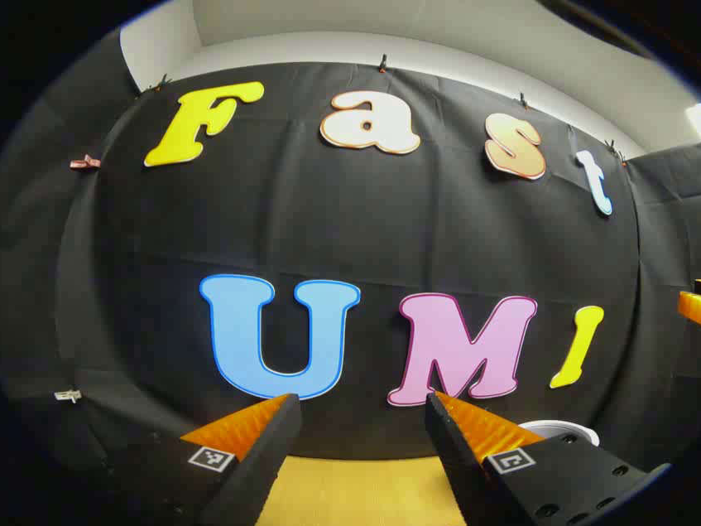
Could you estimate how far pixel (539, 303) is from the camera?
45.5 centimetres.

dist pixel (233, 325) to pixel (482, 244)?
49.5 centimetres.

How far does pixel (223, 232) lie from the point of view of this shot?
44.0 centimetres.

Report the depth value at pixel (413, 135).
48.7 centimetres.

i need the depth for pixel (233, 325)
43.3 centimetres.

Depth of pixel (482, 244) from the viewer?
46.2 centimetres.

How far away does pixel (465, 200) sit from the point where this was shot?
46.9 centimetres.

